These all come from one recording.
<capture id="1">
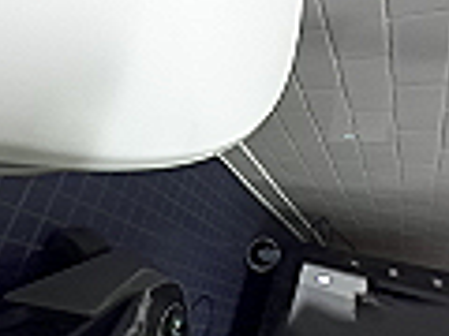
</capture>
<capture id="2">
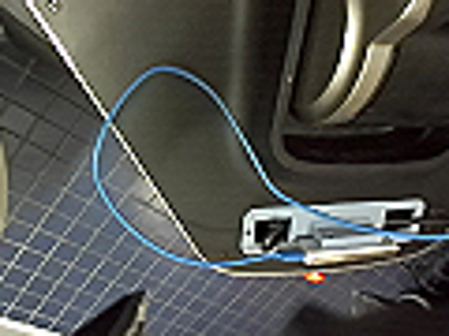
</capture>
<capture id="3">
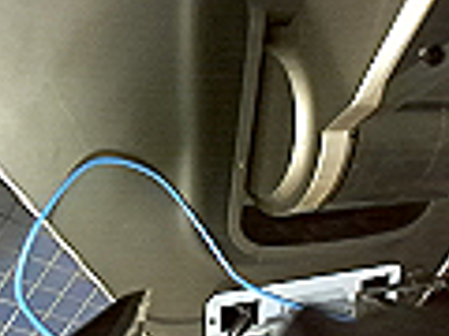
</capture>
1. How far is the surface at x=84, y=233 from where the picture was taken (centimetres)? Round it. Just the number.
25
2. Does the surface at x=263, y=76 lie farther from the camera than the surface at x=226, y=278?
no
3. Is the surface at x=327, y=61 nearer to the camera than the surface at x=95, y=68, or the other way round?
surface at x=327, y=61
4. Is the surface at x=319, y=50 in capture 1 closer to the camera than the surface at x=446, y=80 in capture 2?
no
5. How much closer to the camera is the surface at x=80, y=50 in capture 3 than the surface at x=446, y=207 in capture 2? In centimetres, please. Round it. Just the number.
21
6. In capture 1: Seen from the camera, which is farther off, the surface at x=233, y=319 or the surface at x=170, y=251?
surface at x=233, y=319
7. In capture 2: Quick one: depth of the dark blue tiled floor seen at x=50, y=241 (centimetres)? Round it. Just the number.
66
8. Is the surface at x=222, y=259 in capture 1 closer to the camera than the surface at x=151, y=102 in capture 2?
no
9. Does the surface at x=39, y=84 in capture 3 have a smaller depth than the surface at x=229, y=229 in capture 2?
yes
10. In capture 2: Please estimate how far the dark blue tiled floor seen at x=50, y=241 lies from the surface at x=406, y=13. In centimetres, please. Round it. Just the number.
69
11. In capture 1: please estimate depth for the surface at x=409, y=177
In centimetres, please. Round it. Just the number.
87
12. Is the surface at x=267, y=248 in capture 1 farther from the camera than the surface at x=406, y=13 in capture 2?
yes
